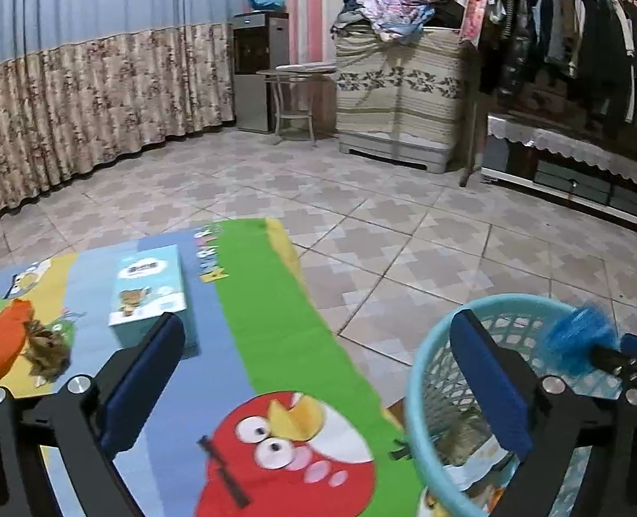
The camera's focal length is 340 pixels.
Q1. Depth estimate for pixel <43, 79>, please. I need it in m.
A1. roughly 1.359 m

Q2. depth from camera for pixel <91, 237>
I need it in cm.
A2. roughly 131.5 cm

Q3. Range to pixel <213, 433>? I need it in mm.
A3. roughly 215 mm

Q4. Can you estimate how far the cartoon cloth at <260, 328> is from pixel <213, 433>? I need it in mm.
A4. roughly 112 mm

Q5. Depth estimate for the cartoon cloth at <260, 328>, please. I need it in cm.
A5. roughly 30.4 cm

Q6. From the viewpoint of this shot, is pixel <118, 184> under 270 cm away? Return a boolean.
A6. true

